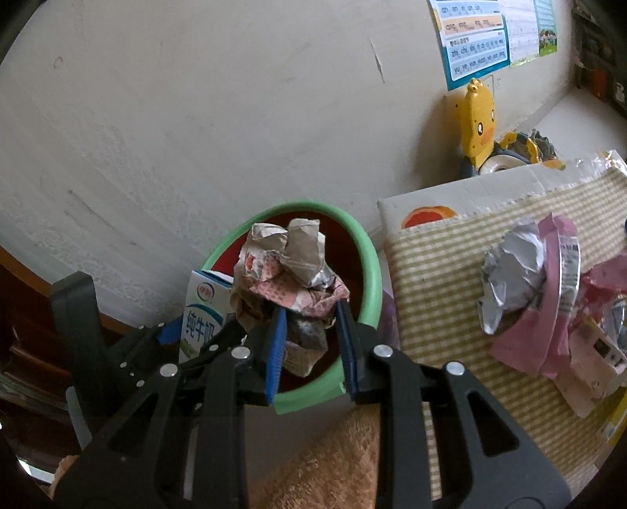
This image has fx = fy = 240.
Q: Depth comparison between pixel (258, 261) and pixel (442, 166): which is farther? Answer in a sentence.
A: I think pixel (442, 166).
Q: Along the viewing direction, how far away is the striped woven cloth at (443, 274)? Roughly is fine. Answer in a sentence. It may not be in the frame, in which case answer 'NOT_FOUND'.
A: The camera is 8 in from the striped woven cloth at (443, 274).
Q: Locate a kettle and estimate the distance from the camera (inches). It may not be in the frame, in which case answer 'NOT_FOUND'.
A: NOT_FOUND
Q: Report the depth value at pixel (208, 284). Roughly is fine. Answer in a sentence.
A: I'd estimate 7 in.
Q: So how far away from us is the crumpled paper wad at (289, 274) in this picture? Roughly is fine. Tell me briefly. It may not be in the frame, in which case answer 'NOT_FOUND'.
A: 5 in from the camera.
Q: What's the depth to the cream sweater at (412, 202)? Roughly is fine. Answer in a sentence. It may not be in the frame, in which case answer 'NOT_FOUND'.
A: NOT_FOUND
